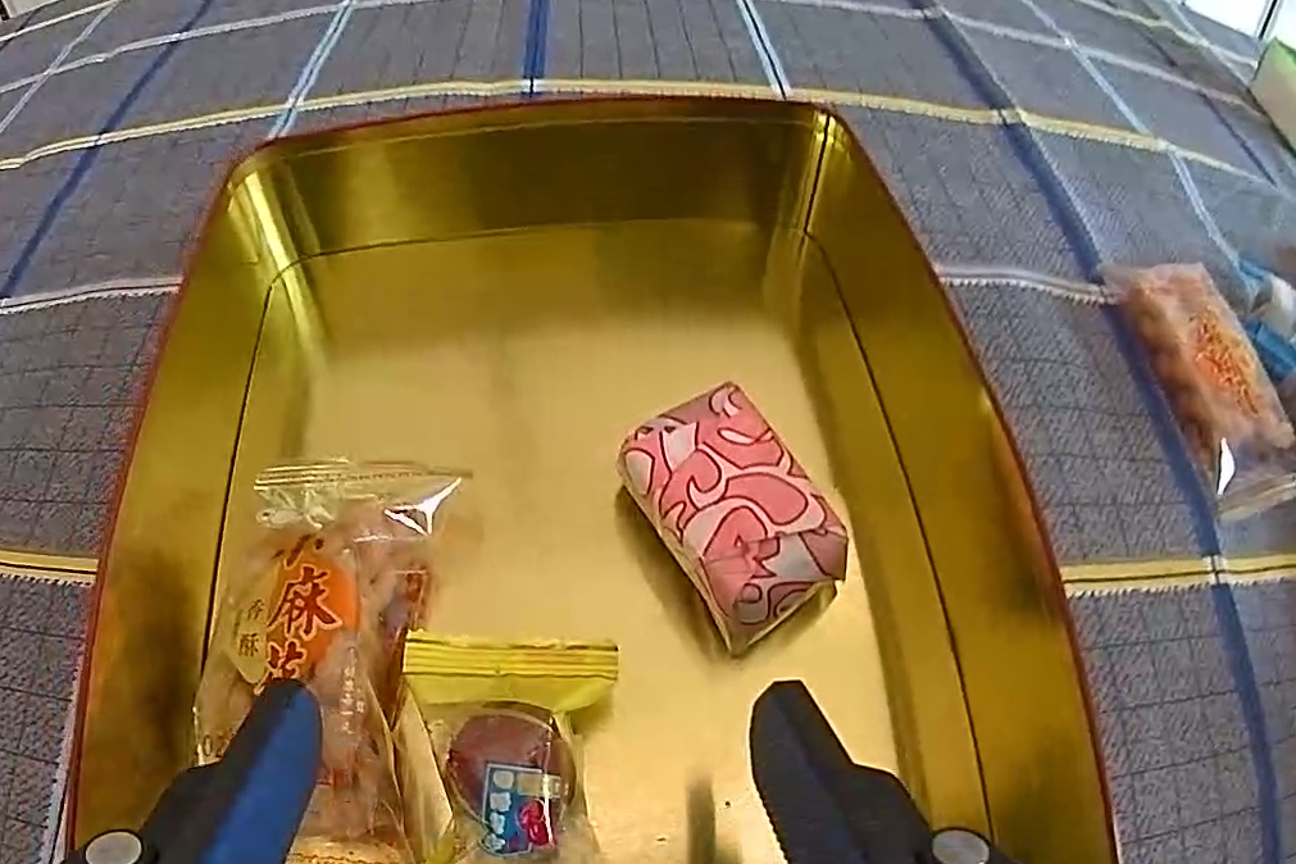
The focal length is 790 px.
Q: Would the orange-wrapped snack at pixel (1205, 363) get closer to the centre if the camera's view shifted right?
A: yes
Q: Wiping the photo from its right edge toward its left edge, which gets reached sooner, the orange-wrapped snack at pixel (1205, 363) or the pink sweet?
A: the orange-wrapped snack
Q: In top-left-origin pixel coordinates, would checking whether the y of the yellow-wrapped snack at pixel (514, 854) is below the y of the pink sweet numerically return true?
A: no
Q: To help a person at the camera spot the yellow-wrapped snack at pixel (514, 854), should I tell them it's right or left of the pink sweet?
A: left
